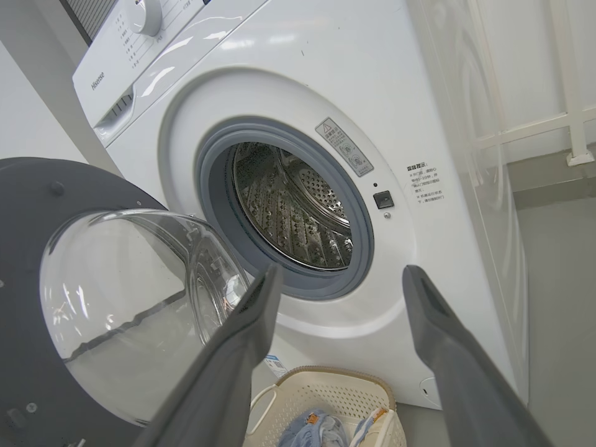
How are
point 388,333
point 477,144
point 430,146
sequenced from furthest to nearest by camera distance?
point 388,333 → point 477,144 → point 430,146

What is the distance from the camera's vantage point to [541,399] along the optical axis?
0.483 m

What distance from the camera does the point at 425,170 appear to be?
304mm

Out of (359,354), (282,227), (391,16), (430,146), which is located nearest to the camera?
(391,16)

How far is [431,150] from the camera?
29.1cm

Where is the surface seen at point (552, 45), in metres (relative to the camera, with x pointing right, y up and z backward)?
(0.739, 0.523, -0.795)

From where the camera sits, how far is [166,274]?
1.314 ft

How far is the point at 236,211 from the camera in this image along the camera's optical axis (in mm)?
620

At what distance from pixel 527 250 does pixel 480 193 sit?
0.622 metres

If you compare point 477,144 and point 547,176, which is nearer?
point 477,144

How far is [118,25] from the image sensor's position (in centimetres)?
42.8

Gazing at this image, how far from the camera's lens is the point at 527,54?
0.844m

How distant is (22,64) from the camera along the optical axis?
1.359m

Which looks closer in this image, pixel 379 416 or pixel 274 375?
pixel 379 416

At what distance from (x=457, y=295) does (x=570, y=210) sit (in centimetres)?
77.6

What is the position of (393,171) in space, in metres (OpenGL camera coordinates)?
(0.102, 0.056, -0.324)

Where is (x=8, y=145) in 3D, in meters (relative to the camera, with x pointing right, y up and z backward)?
(-1.334, 0.360, -1.500)

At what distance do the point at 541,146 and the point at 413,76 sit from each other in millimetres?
1032

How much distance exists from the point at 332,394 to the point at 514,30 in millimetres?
1115

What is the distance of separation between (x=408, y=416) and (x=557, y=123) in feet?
3.134

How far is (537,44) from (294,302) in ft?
3.320

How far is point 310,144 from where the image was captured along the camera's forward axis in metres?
0.385

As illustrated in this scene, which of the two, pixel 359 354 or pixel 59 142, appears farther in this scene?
pixel 59 142
